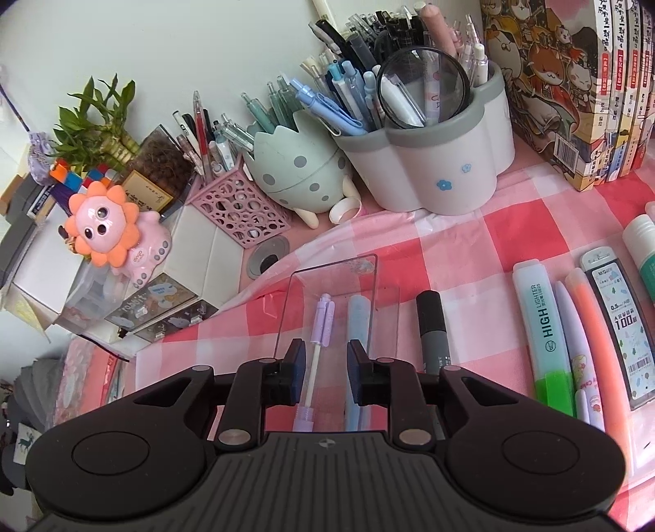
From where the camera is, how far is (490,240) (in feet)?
0.677

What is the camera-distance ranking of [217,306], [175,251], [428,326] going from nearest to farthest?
[428,326]
[175,251]
[217,306]

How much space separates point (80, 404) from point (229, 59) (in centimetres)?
63.4

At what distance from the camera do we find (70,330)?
11.05 inches

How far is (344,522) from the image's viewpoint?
1.40 inches

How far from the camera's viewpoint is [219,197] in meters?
0.295

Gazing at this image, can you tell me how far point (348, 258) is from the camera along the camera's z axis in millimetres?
259

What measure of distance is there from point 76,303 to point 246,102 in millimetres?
273

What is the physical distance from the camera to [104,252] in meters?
0.217

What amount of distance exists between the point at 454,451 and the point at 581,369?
0.138 m

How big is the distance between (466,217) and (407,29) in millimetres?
151

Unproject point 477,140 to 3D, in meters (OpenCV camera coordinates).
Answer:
(0.101, -0.092, 0.174)

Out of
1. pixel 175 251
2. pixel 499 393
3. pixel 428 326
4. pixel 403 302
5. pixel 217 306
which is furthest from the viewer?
pixel 217 306

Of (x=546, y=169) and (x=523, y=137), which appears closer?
(x=546, y=169)

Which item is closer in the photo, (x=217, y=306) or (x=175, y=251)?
(x=175, y=251)

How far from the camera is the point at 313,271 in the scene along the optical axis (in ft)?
0.878

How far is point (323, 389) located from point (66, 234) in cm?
29.1

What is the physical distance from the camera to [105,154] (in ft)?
0.780

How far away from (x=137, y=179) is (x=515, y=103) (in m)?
0.379

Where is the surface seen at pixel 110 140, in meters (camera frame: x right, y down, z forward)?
(-0.220, -0.139, 0.230)

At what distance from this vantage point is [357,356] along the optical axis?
10.8cm

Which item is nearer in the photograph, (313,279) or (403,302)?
(403,302)

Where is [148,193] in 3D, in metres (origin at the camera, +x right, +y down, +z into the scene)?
(-0.182, -0.086, 0.267)
